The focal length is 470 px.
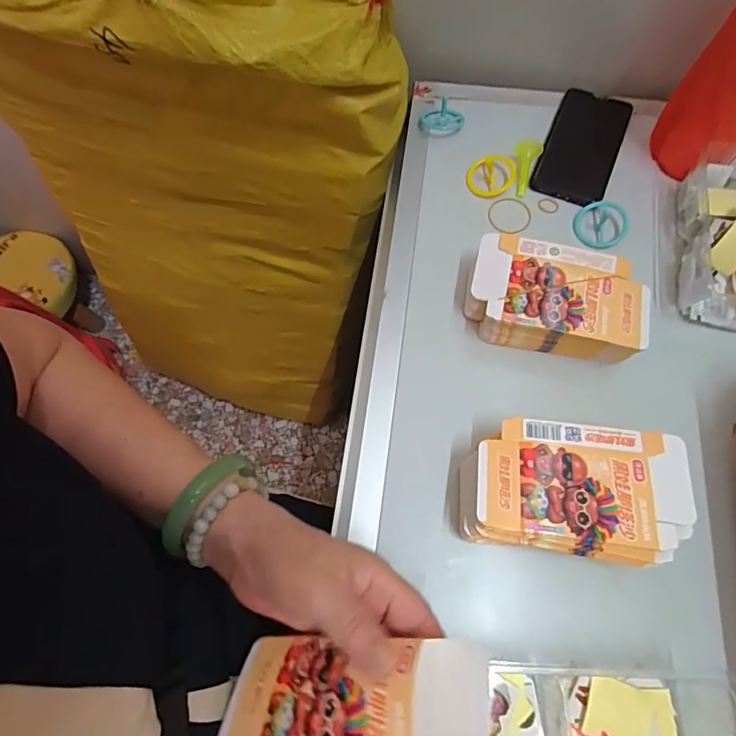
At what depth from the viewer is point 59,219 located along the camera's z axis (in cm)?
106.1

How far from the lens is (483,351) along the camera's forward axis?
49.6cm

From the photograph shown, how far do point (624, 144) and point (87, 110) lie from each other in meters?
0.595

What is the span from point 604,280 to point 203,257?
0.550 metres

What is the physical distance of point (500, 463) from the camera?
0.342 metres

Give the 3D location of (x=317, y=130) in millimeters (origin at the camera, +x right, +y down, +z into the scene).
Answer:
(-52, -243, 480)

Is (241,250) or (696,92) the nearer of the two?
(696,92)

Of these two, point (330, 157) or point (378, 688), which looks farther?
point (330, 157)

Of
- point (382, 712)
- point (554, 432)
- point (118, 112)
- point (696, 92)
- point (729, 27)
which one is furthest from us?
point (118, 112)

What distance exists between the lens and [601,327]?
38.5 cm

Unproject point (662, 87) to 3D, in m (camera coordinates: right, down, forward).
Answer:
(0.377, -0.360, 0.601)

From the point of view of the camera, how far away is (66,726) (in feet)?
0.582

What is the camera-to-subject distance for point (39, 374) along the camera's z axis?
32.0 cm

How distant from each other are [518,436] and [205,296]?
0.604 meters

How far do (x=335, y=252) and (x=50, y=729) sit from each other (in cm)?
54.5

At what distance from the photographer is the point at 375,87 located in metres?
0.440

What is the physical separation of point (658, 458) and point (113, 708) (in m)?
0.353

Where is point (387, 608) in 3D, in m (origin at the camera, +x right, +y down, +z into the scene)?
(0.011, 0.141, 0.275)

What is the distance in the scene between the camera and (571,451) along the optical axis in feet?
1.123

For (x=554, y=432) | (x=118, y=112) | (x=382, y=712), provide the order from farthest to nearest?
(x=118, y=112), (x=554, y=432), (x=382, y=712)

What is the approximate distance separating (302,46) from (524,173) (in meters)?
0.254

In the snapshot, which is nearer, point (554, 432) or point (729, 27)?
point (554, 432)

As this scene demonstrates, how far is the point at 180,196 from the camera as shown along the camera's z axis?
0.609 meters
